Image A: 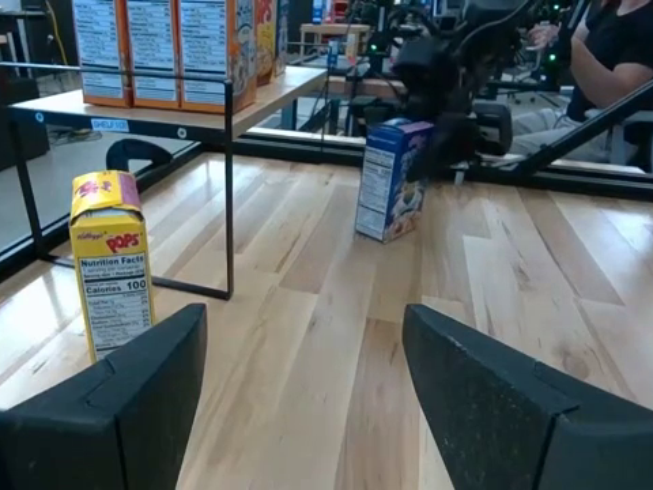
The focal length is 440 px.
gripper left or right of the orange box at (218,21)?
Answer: Right
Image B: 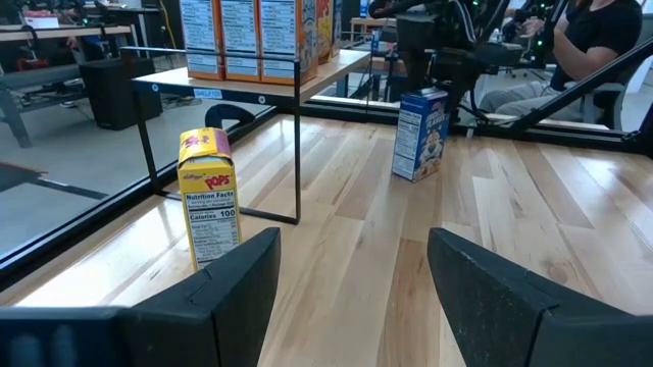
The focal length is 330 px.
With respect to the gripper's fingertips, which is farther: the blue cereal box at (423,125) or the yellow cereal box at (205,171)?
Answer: The blue cereal box
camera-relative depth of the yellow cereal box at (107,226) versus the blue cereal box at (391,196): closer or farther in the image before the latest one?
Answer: Closer
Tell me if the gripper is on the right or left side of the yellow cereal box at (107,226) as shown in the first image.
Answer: Right
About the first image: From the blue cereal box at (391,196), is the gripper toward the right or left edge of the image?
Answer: Left
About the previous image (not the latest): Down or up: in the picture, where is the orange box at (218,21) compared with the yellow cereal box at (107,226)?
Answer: Up
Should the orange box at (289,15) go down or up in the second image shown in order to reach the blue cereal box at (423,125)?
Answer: Down
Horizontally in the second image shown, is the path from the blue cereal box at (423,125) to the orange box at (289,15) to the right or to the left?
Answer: Left
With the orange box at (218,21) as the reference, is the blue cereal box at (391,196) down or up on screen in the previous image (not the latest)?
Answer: Down
